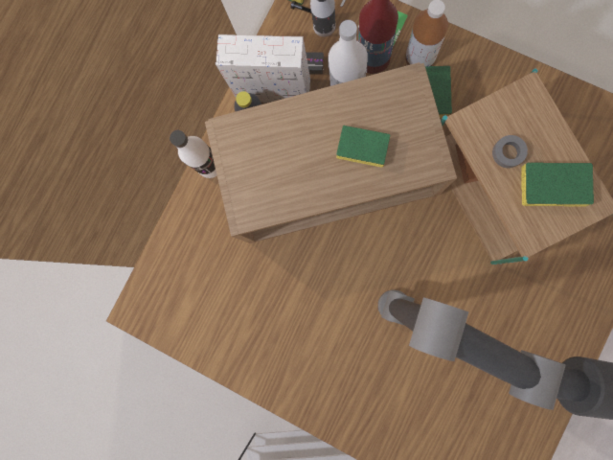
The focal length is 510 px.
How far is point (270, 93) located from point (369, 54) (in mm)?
229

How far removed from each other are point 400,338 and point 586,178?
48.8cm

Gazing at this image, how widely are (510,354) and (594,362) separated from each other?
0.142 meters

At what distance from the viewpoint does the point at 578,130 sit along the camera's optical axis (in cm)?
113.6

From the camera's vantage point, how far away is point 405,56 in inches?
46.57

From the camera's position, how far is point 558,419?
1.080 m

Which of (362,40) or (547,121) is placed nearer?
(547,121)

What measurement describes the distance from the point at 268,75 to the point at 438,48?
36.3 cm

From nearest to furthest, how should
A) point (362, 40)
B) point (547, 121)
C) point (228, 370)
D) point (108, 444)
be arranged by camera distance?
1. point (547, 121)
2. point (362, 40)
3. point (228, 370)
4. point (108, 444)

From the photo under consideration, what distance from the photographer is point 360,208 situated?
1142 millimetres

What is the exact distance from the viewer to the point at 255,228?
0.976 m

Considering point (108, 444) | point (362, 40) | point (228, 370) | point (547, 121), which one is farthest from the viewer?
point (108, 444)

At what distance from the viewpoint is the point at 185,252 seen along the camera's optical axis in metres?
1.178

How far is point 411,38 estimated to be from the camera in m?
1.079

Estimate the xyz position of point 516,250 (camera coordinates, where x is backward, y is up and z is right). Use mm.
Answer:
(-1108, -44, 454)

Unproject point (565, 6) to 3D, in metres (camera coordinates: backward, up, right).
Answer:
(-2.069, 0.902, 1.045)

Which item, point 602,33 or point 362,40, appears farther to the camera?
point 602,33

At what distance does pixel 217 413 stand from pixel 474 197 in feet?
4.559

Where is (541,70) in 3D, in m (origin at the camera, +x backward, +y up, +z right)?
(-1.156, 0.359, 0.530)

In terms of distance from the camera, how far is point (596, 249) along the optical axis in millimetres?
1108

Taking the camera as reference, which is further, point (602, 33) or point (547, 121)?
point (602, 33)

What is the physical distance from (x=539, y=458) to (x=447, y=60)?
88.7 cm

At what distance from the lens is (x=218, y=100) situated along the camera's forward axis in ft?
6.891
